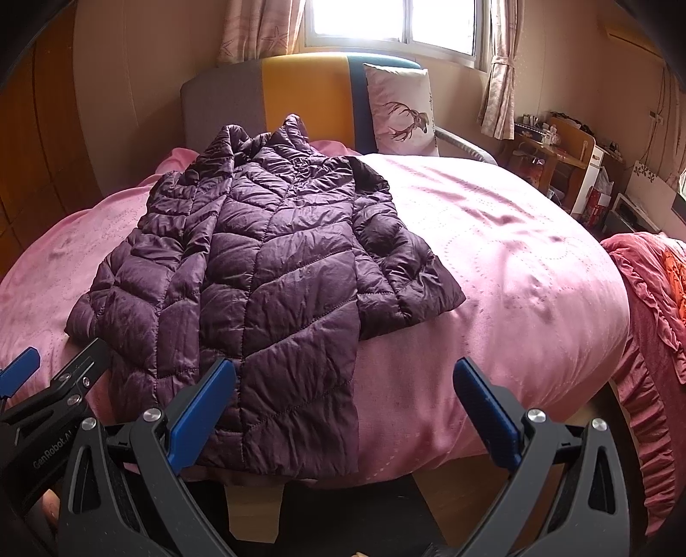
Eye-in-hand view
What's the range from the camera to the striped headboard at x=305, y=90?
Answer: About 87.9 centimetres.
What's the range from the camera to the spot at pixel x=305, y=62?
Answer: About 81.6 centimetres.
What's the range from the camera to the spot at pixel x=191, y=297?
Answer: About 18.1 centimetres.
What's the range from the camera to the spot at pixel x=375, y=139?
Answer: About 102.1 centimetres.
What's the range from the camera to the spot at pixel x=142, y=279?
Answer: About 19.0 centimetres.
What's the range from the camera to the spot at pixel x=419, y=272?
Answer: About 23.1 centimetres.
